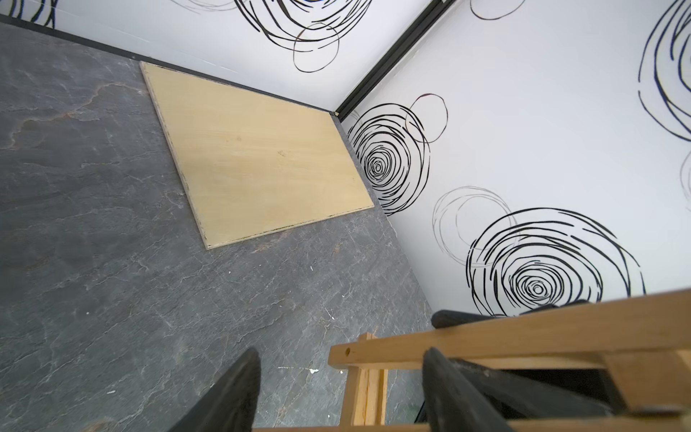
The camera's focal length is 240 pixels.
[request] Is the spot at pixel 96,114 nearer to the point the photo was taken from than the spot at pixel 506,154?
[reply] Yes.
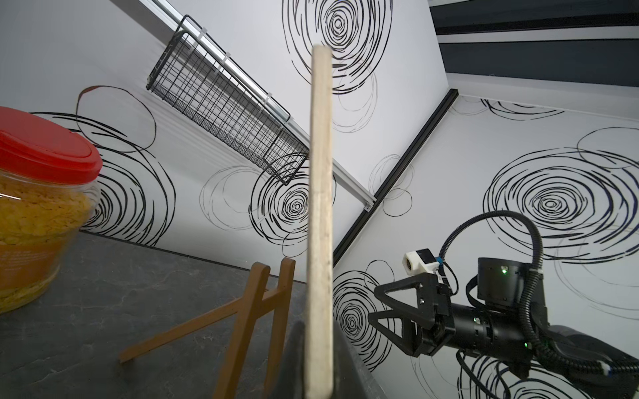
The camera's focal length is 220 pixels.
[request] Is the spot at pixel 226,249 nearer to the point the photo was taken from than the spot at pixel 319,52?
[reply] No.
